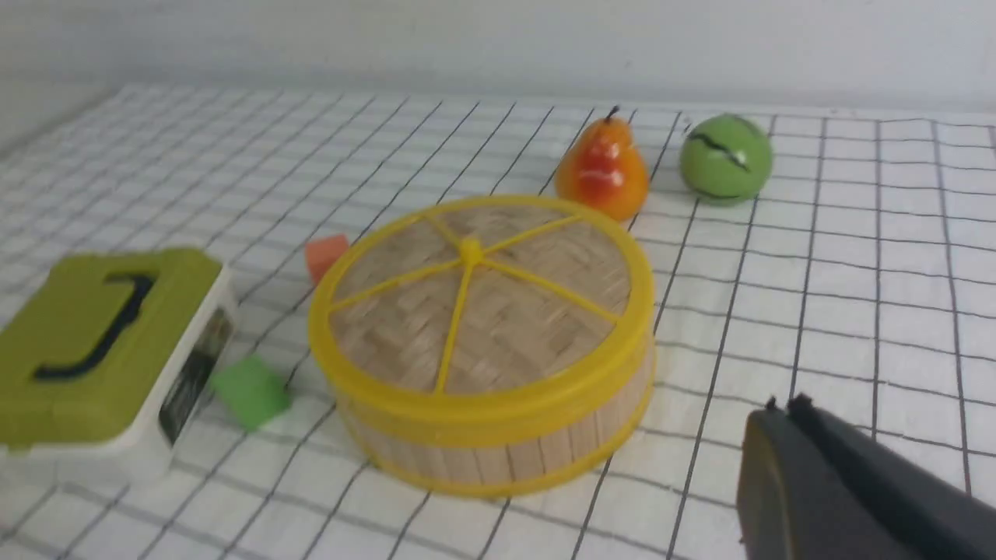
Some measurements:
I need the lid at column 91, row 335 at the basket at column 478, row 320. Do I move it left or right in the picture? right
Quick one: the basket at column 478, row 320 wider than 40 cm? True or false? False
